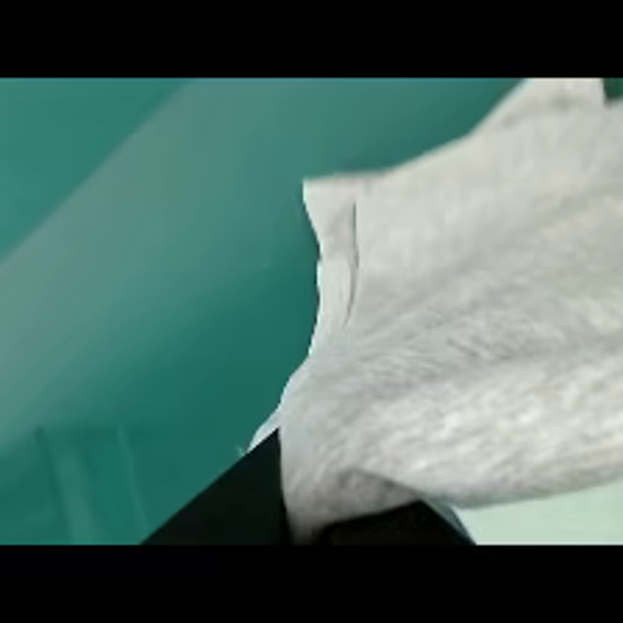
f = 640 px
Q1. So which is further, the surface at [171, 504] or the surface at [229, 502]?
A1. The surface at [171, 504].

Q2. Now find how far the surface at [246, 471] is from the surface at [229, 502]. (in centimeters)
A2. 1.6cm.

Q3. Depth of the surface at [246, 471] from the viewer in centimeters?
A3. 13.4cm.

